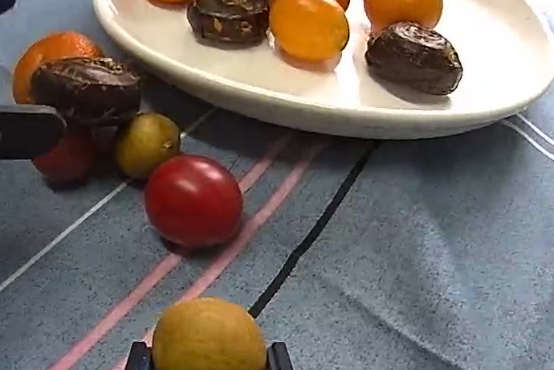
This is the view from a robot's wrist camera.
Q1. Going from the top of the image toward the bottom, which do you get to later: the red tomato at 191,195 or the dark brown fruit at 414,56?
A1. the red tomato

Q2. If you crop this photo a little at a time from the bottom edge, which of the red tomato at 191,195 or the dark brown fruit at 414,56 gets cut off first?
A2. the red tomato

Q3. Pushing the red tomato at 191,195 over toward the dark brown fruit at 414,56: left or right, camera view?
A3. right

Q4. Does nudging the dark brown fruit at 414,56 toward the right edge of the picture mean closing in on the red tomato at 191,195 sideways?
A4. no

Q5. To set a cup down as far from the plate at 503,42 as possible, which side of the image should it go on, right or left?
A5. left

